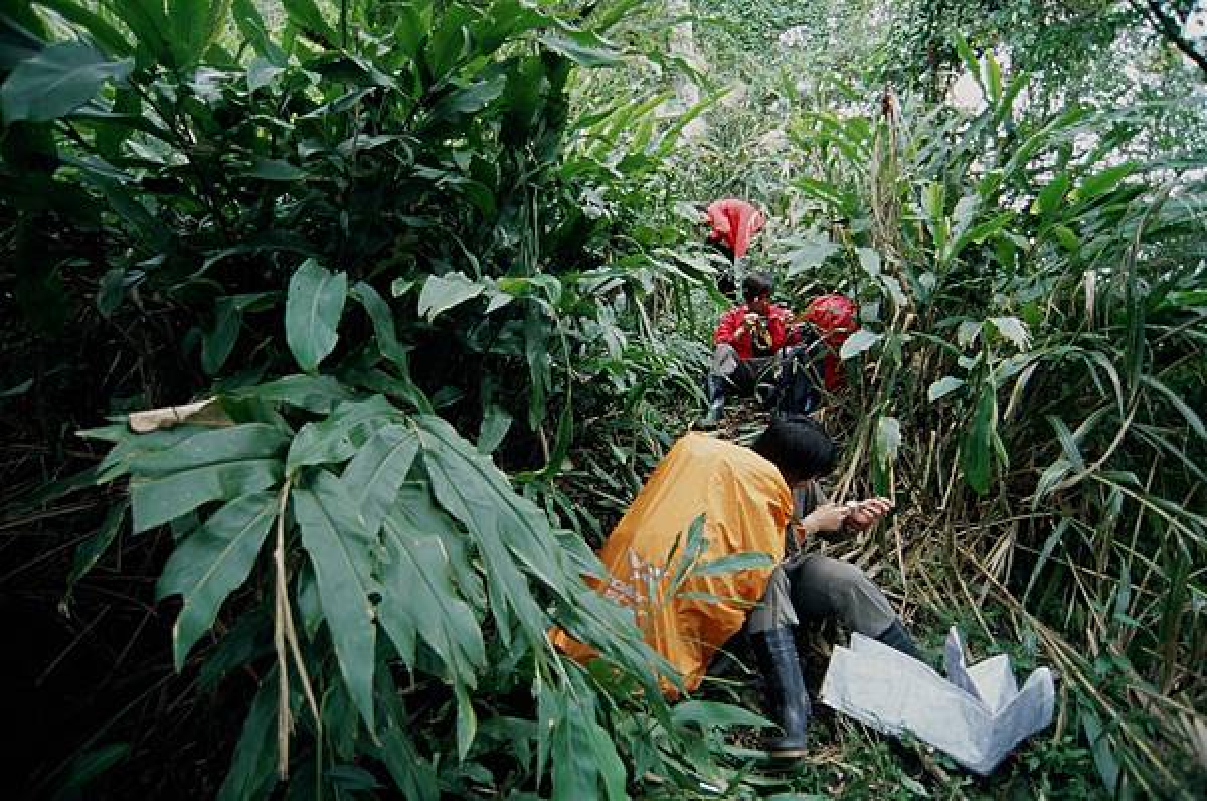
Of the two, the large green leaf located at 342,580 and the black rubber boot located at 783,691, which is closest to the camera? Answer: the large green leaf
Of the two, the surface at 672,520 and the surface at 1018,351, which is closest to the camera? Answer: the surface at 672,520
Of the two, the surface at 1010,475 and the surface at 735,534, which is closest to the camera? Answer: the surface at 735,534
From the surface at 1010,475, how far is the large green leaf located at 342,580? Answer: 2.22 meters
Give an estimate of the distance between the black rubber boot located at 783,691 and the surface at 1018,351. Answer: 1.28 meters
How distant is the surface at 672,520 from the surface at 735,534? Answer: 0.16 meters
